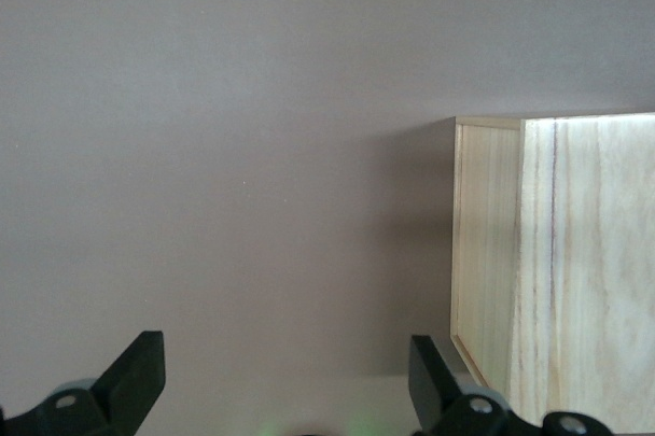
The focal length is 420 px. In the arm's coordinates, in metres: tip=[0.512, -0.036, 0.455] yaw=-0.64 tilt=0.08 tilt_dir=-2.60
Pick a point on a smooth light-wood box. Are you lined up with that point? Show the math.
Smooth light-wood box: pixel (553, 278)
Spot straight below the gripper: (316, 192)
Gap right in the image ~ 0.241 m
Gap up in the image ~ -0.059 m
Image right, in the arm's axes = (cos(yaw), sin(yaw)) = (cos(-0.64), sin(-0.64)) = (0.802, -0.597)
Image up, in the arm's axes = (-sin(yaw), cos(yaw)) = (0.597, 0.802)
Move = gap right * image right + gap up * image up = 0.241 * (0.802, -0.597) + (-0.059) * (0.597, 0.802) = (0.158, -0.191) m
Target = tip + move = (0.512, -0.036) + (0.158, -0.191) = (0.670, -0.227) m
Length of the move = sqrt(0.158**2 + (-0.191)**2) = 0.248 m
Lined up (within 0.02 m)? 0.248 >= 0.02, so no
